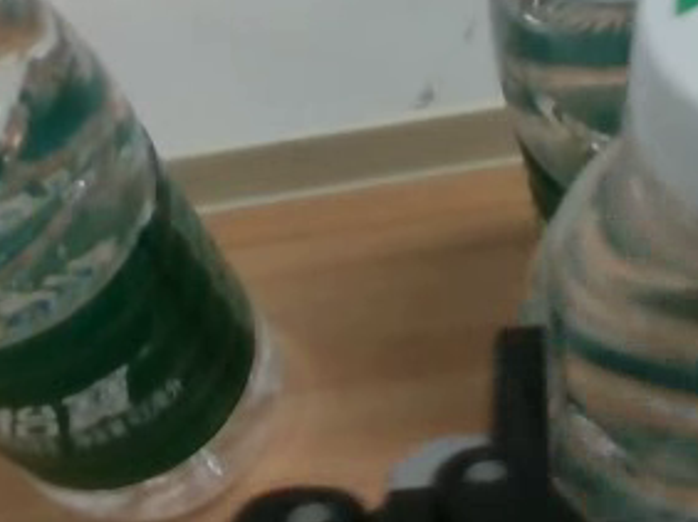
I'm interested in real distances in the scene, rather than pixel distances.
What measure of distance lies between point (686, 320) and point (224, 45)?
0.272 m

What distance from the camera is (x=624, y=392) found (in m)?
0.171

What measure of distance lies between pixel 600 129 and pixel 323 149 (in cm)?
14.6

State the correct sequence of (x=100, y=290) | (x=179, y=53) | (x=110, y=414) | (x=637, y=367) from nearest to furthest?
(x=637, y=367), (x=100, y=290), (x=110, y=414), (x=179, y=53)

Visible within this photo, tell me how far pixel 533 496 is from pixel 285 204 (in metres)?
0.247

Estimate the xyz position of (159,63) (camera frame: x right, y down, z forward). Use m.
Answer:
(-0.051, -0.054, 0.415)

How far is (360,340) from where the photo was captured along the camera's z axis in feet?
1.177

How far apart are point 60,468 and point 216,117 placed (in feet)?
0.404

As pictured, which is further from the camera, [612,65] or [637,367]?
[612,65]

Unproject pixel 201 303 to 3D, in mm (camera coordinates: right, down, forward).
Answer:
(-29, 8, 302)

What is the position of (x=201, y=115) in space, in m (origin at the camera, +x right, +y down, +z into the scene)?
(-0.039, -0.039, 0.403)

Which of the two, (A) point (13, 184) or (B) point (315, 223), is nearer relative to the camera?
(A) point (13, 184)

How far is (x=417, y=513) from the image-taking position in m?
0.147

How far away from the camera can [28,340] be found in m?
0.266

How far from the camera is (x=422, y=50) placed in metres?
0.399

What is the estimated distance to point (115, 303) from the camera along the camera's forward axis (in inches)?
10.73

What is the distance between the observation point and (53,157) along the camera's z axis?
0.246m

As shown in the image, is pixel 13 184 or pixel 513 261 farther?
pixel 513 261

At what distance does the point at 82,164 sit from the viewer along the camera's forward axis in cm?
25.3

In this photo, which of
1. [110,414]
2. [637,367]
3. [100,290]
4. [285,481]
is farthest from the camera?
[285,481]

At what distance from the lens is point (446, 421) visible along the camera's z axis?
13.48 inches

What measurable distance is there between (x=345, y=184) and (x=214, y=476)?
0.085m

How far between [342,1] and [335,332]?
10.2 cm
